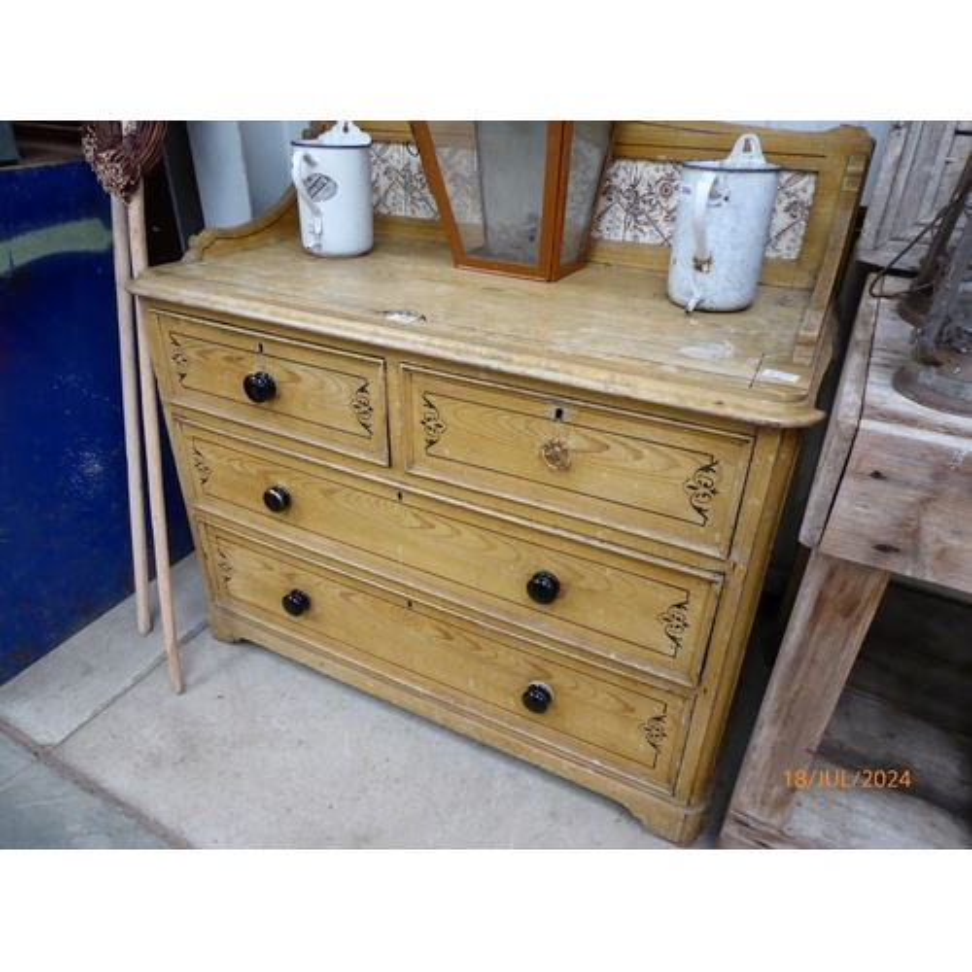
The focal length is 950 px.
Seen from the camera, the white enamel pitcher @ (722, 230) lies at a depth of 5.1 ft.
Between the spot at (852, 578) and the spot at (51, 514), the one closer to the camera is the spot at (852, 578).
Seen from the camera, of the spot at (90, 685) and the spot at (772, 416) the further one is the spot at (90, 685).
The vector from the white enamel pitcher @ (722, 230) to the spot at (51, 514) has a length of 5.1 ft.
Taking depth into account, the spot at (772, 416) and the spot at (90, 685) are 5.4 ft apart.
